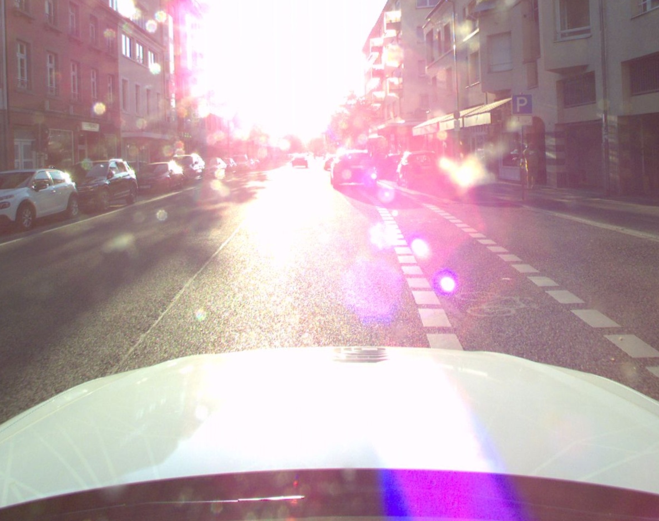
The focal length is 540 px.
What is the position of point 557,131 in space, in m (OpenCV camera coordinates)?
(8.24, -4.55, 18.85)

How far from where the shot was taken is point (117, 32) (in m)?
29.9

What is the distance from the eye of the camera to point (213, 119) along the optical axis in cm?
6234

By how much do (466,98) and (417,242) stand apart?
22032mm

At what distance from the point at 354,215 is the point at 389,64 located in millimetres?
45215

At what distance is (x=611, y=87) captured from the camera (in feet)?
49.0

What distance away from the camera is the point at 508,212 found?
13468 mm

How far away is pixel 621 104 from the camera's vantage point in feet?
47.9

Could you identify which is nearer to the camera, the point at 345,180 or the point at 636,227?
the point at 636,227

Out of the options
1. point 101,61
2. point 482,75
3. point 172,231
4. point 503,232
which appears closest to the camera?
point 503,232

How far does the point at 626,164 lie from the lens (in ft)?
49.6

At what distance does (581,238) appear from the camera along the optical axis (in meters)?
9.16

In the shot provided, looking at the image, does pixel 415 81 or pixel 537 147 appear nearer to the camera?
pixel 537 147

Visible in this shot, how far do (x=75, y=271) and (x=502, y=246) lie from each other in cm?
638

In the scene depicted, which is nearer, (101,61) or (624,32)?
(624,32)

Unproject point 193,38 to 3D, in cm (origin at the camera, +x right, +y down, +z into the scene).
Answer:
(-1344, -2144, 5008)

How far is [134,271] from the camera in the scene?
295 inches

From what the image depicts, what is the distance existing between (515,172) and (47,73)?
69.4 feet

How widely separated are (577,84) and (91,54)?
2327cm

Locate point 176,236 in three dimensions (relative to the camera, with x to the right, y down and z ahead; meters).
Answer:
(-2.97, -0.49, 10.64)

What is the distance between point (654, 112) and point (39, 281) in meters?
14.8

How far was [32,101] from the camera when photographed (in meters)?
21.1

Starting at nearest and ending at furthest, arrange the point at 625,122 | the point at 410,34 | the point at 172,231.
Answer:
1. the point at 172,231
2. the point at 625,122
3. the point at 410,34
